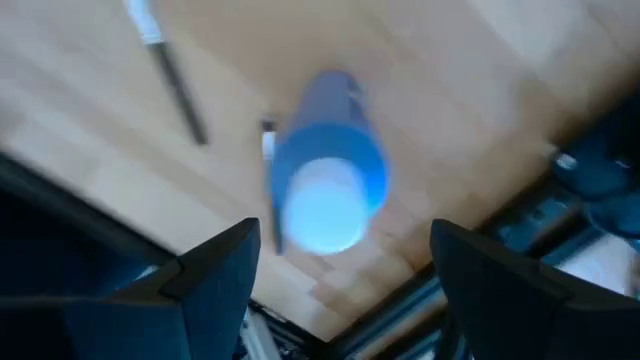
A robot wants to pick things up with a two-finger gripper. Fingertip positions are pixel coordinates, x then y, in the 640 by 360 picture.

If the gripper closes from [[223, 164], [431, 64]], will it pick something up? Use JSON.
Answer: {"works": false, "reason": "slips"}

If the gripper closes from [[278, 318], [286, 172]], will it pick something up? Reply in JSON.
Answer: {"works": false, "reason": "finger_hits_object"}

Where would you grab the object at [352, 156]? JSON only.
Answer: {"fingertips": [[235, 208], [434, 135]]}

